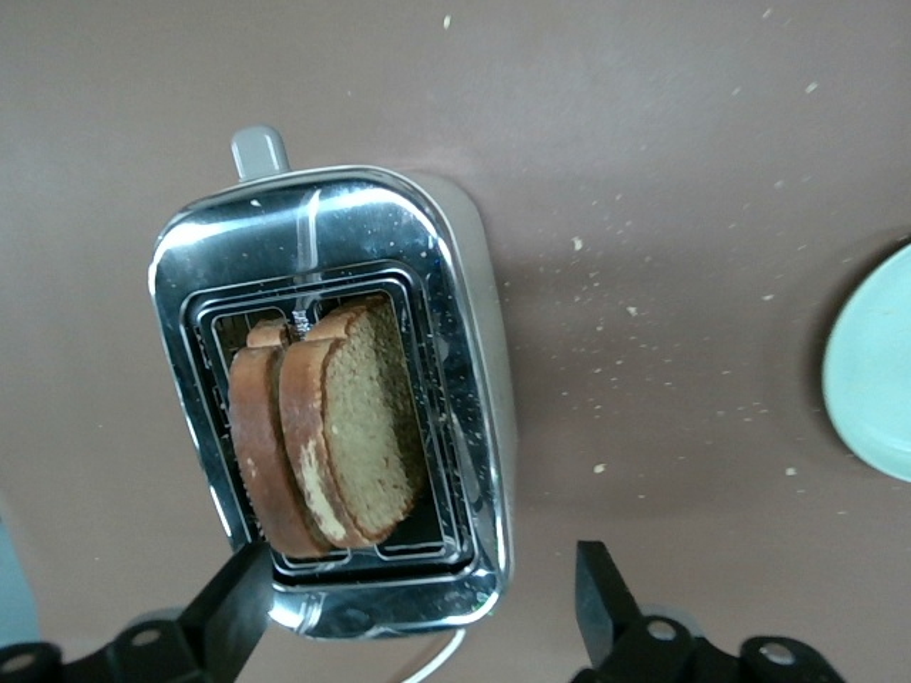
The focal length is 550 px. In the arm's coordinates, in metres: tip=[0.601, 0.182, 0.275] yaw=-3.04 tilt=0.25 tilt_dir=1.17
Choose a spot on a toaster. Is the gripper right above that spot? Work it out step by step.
Toaster: pixel (469, 357)
Going straight down, the gripper lands at: (463, 414)
Offset right in the image ≈ 0.003 m
Offset up in the image ≈ 0.028 m
Image right, in the arm's axes = (cos(yaw), sin(yaw)) = (cos(-3.04), sin(-3.04)) = (-0.995, -0.101)
Image up, in the arm's axes = (-sin(yaw), cos(yaw)) = (0.101, -0.995)
Move = offset right × image right + offset up × image up = 0.003 × (-0.995, -0.101) + 0.028 × (0.101, -0.995) = (0.000, -0.028) m
New position = tip + move = (0.601, 0.182) + (0.000, -0.028) = (0.601, 0.154) m
Distance to move = √(0.000² + (-0.028)²) = 0.028 m
Lined up (within 0.02 m)? 0.028 ≥ 0.02, so no
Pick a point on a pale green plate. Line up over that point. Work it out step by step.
Pale green plate: pixel (876, 363)
Going straight down, the gripper lands at: (463, 414)
Offset right in the image ≈ 0.287 m
Offset up in the image ≈ -0.031 m (measured in the arm's xy plane; from this camera angle, the point appears above the landing spot)
Image right, in the arm's axes = (cos(yaw), sin(yaw)) = (cos(-3.04), sin(-3.04)) = (-0.995, -0.101)
Image up, in the arm's axes = (-sin(yaw), cos(yaw)) = (0.101, -0.995)
Move = offset right × image right + offset up × image up = 0.287 × (-0.995, -0.101) + (-0.031) × (0.101, -0.995) = (-0.289, 0.002) m
New position = tip + move = (0.601, 0.182) + (-0.289, 0.002) = (0.312, 0.184) m
Distance to move = √((-0.289)² + 0.002²) = 0.289 m
Lined up to begin with (within 0.02 m)? 0.289 ≥ 0.02, so no
